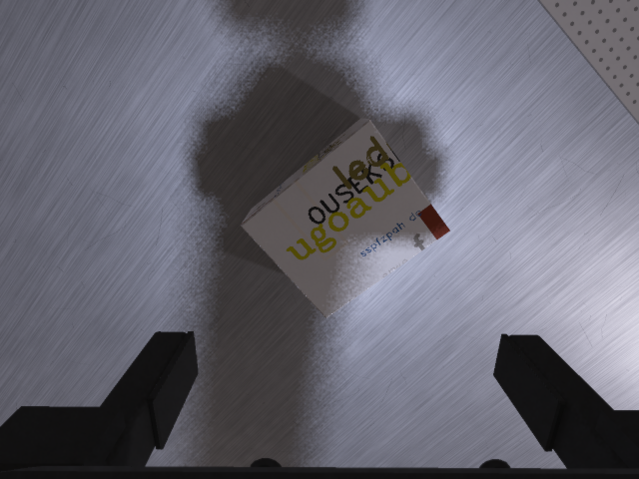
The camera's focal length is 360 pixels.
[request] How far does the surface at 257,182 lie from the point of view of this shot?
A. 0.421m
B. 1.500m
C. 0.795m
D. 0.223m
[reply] D. 0.223m
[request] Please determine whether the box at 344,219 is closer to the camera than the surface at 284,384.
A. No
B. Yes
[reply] B. Yes
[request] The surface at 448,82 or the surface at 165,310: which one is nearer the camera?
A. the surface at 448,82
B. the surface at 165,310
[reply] A. the surface at 448,82
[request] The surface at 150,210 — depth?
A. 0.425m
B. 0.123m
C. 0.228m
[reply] C. 0.228m
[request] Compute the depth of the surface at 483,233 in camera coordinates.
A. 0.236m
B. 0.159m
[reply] A. 0.236m
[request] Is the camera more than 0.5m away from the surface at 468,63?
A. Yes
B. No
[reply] B. No
